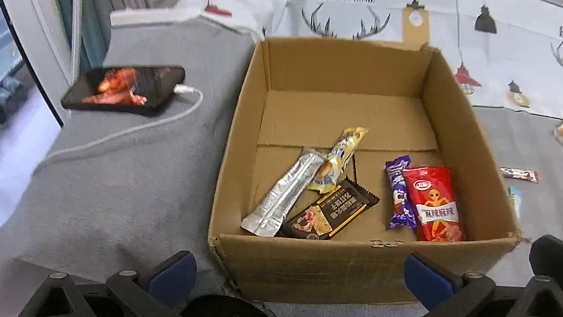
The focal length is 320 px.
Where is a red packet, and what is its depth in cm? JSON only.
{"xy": [438, 203], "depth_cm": 36.1}
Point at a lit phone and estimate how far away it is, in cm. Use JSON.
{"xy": [124, 89], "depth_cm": 31.3}
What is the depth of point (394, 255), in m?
0.252
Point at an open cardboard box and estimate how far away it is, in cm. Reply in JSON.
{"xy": [242, 130], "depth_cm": 36.7}
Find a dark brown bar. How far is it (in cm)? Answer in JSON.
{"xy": [330, 210], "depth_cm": 36.4}
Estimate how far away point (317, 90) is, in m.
0.527
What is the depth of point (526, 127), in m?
0.513
